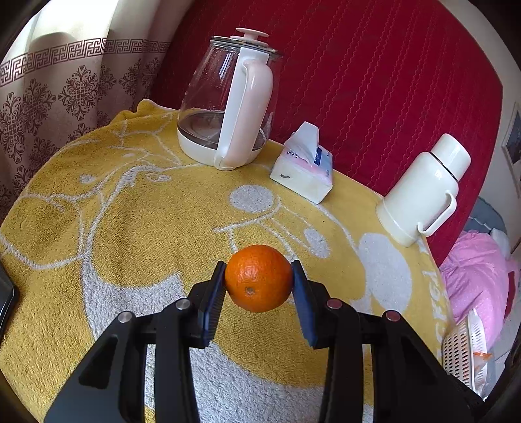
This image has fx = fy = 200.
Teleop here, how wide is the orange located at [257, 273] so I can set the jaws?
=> 1.5 in
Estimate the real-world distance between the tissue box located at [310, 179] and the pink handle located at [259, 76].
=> 6.7 in
